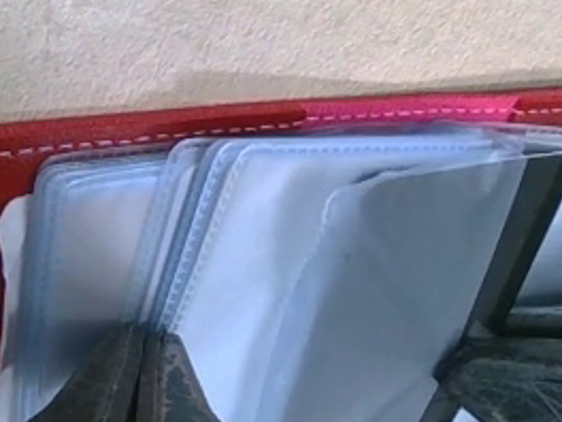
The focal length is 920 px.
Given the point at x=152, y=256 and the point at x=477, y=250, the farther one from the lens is the point at x=477, y=250.
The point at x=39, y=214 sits 130 mm from the camera.
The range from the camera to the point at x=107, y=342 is 133 mm.
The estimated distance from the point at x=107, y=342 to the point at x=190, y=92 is 39 mm.
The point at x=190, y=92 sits 135 mm from the camera.
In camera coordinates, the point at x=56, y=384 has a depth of 151 mm.
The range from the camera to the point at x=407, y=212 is 163 mm.
